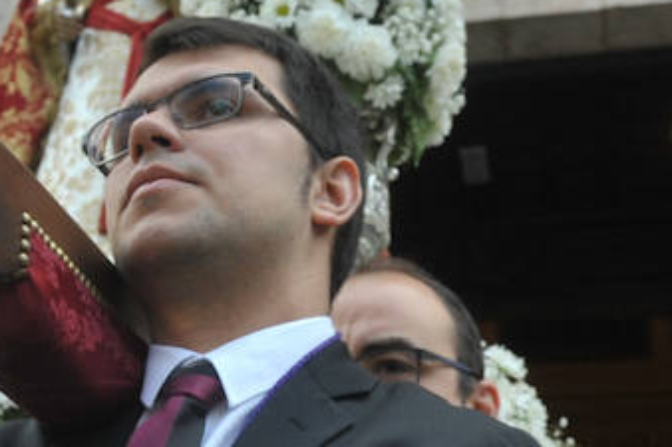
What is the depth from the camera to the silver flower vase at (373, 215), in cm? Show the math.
Opposite edges: (379, 165), (366, 265)
Real size parallel to the image plane ≈ 20.9 cm
Size in pixels = √((379 - 366)² + (265 - 165)²) = 101 px
Focal length ≈ 1760 px
Depth = focal length · real size / size in pixels = 1760 · 20.9 / 101 = 364.2 cm
